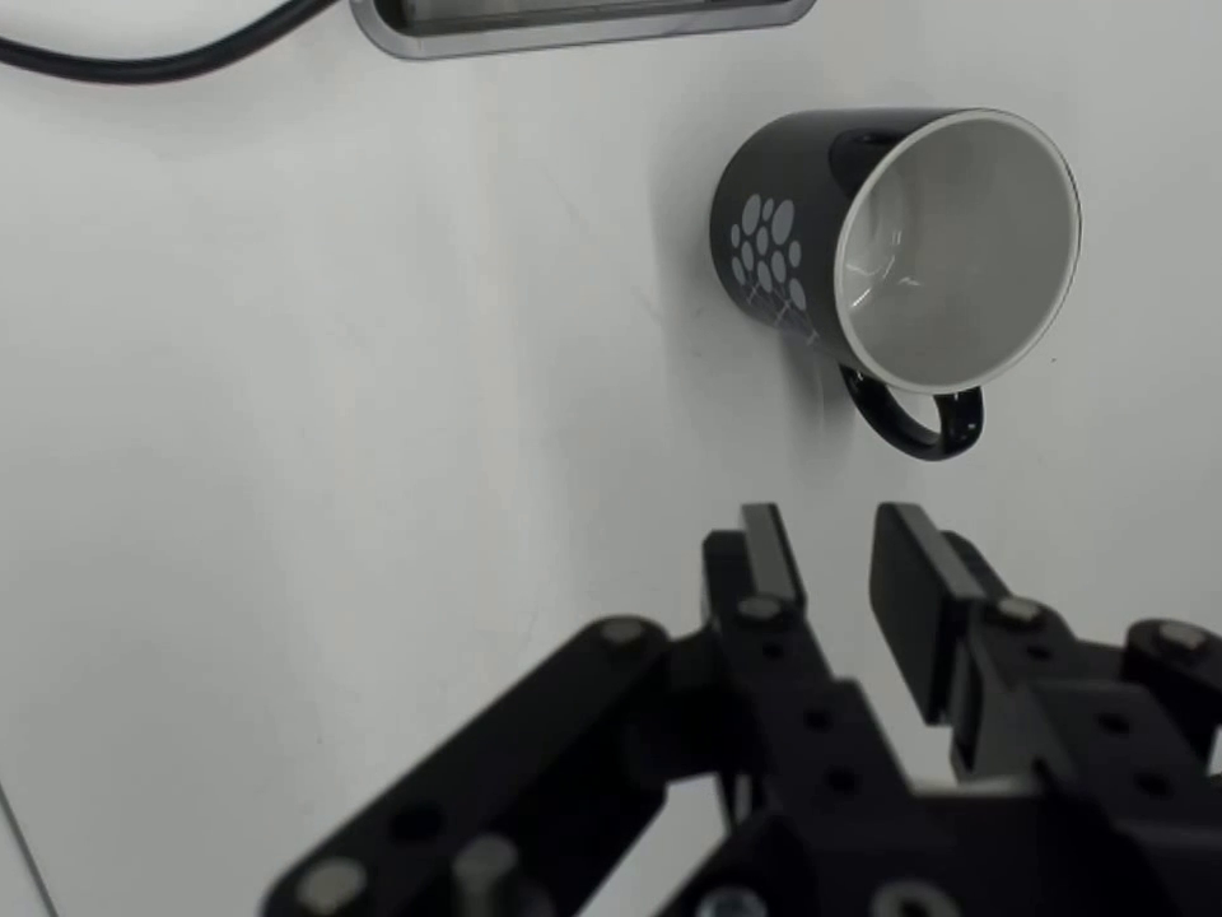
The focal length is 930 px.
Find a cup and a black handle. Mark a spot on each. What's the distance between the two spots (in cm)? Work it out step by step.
Cup: at (895, 212), depth ≈ 35.7 cm
Black handle: at (923, 443), depth ≈ 33.1 cm
Difference across the image ≈ 8.9 cm
Depth difference = 35.7 - 33.1 = 2.6 cm
Total distance = √(difference across the image² + depth difference²) = √(8.9² + 2.6²) = 9.3 cm
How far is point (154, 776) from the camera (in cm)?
35.0
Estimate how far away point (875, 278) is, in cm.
37.0
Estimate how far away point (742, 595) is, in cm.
13.8
